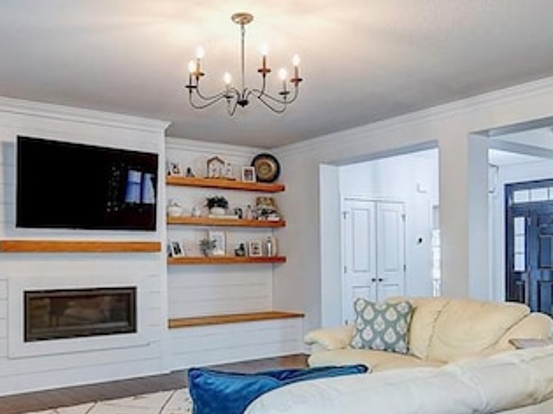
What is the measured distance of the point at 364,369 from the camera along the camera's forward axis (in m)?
1.84

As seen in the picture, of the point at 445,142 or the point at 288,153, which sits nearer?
the point at 445,142

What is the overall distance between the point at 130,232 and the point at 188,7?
3143 millimetres

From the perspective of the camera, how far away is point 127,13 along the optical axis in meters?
3.56

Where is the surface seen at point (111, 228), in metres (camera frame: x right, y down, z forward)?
(-1.64, 0.23, 5.95)

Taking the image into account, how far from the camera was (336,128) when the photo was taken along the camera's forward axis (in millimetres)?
6771

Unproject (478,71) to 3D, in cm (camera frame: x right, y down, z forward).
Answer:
(155, -103, 473)

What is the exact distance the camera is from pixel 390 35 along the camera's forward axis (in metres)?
3.97

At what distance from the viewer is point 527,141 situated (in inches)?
259

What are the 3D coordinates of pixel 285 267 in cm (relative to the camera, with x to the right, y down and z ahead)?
(11, 79, 765)

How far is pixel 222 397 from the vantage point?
67.8 inches

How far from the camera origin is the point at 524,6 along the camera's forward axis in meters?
3.54

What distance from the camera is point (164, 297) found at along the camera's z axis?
630 centimetres

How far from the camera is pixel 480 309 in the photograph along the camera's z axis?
4226 mm

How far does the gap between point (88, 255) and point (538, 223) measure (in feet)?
21.9

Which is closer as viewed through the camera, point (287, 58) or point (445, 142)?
point (287, 58)

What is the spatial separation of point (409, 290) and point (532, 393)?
6.61 metres

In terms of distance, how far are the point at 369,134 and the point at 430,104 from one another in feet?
3.14

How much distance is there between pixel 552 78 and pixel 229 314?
433 cm

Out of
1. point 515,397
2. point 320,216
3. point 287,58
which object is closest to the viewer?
point 515,397

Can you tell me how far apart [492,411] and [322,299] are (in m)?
5.42

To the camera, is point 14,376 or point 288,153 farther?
point 288,153

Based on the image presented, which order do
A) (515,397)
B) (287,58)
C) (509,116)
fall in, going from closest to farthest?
(515,397) < (287,58) < (509,116)
